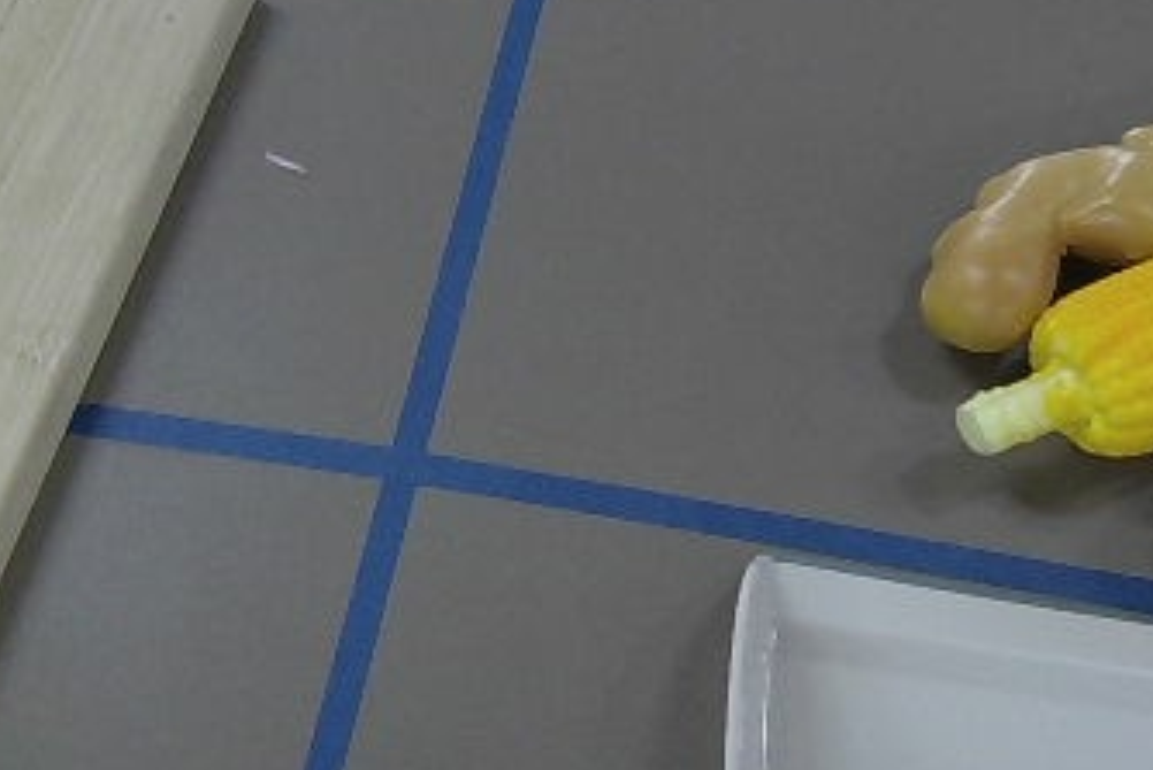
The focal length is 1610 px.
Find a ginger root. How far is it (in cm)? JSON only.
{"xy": [1106, 201], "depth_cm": 47.4}
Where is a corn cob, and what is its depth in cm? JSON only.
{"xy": [1144, 357], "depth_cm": 43.7}
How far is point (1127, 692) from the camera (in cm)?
44.0
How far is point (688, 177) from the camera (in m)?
0.508
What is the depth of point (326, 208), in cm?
49.7
